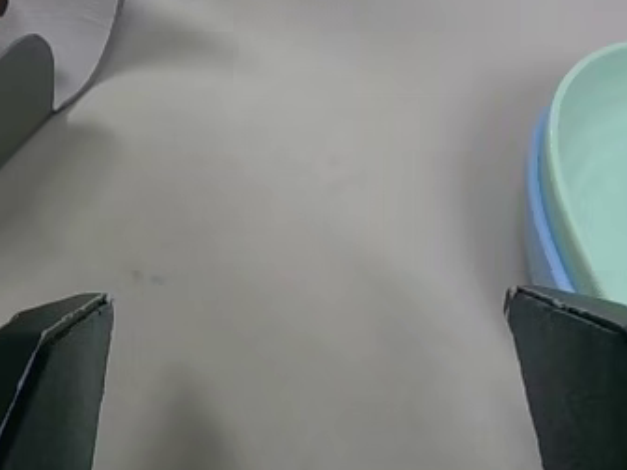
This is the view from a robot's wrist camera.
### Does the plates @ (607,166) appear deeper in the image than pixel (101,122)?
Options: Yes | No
Yes

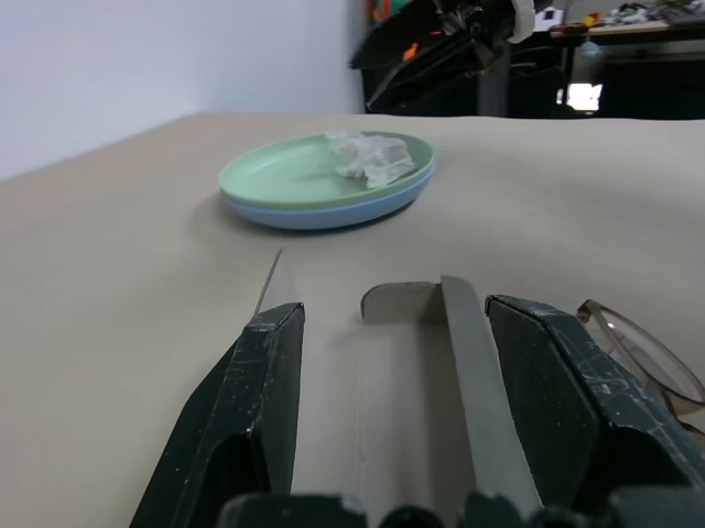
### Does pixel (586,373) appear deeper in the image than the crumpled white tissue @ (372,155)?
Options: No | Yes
No

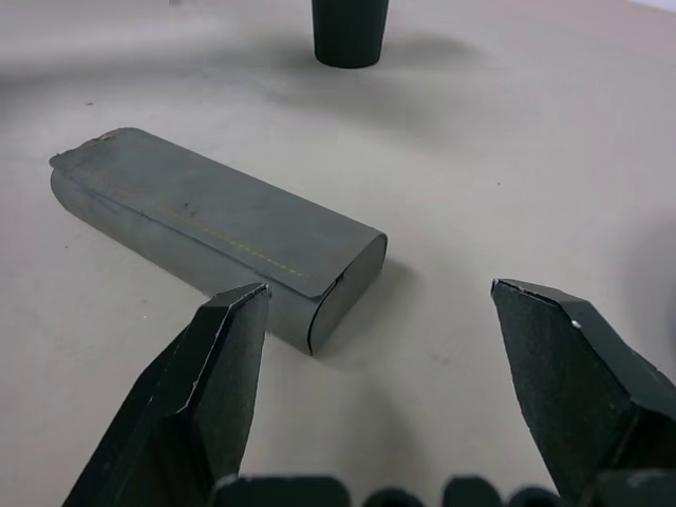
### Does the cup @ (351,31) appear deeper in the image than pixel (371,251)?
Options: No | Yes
Yes

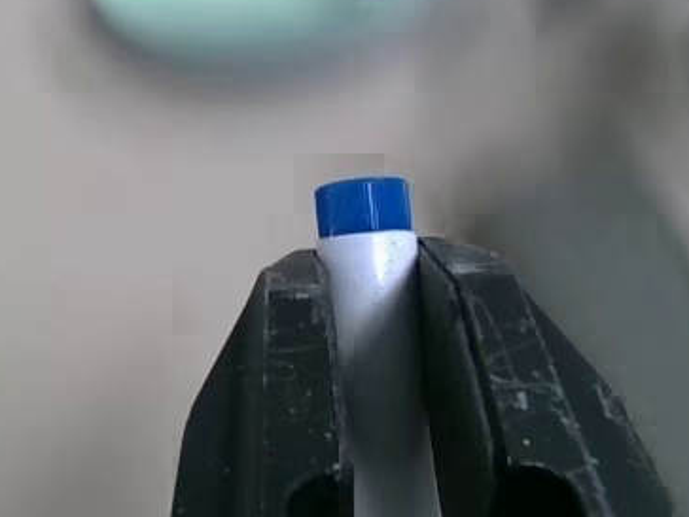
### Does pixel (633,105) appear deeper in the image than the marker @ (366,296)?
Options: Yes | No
Yes

